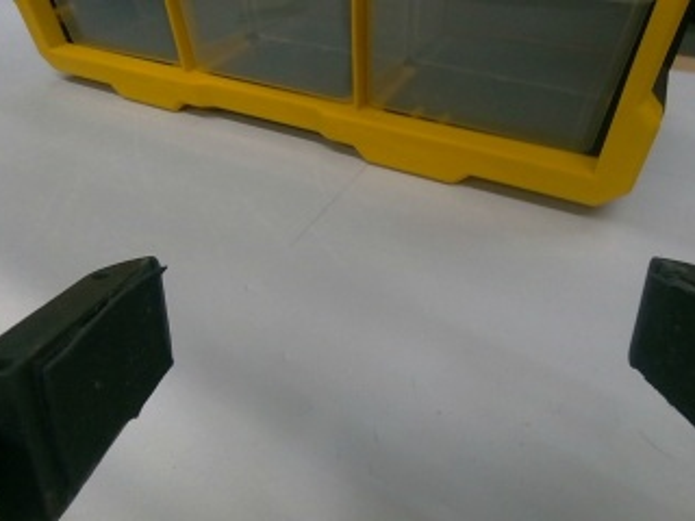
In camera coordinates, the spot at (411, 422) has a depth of 150 mm.
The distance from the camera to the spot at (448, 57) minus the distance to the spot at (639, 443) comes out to 71 mm.
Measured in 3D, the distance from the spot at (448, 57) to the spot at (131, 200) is 170 mm.
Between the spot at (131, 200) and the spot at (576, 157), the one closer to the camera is the spot at (576, 157).
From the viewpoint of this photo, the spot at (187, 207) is 236 mm away.
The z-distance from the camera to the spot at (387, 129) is 235 mm.
